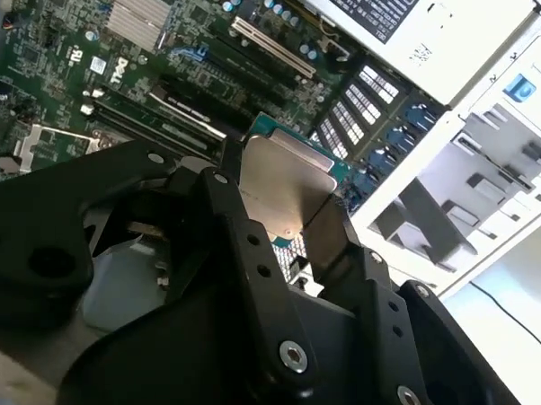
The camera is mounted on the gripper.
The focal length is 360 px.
Is it the spot at pixel 307,249 or the spot at pixel 378,212 that's closer to the camera?
The spot at pixel 307,249.
does the cpu @ 284,182 exceed 60 mm in distance from the camera
Yes.
Which of these two is further from the camera: the spot at pixel 264,219, the spot at pixel 42,49?
The spot at pixel 42,49.
What's the distance from my viewpoint to the spot at pixel 170,39, in mm?
318 mm.
How much distance separates the camera from the spot at pixel 505,151, in mm?
430 mm.
what's the real distance the cpu @ 284,182 to the spot at pixel 42,49
Use mm.
304 mm.
Calculate the distance from the spot at pixel 170,39 to the spot at pixel 264,219. Use mm.
243 mm.
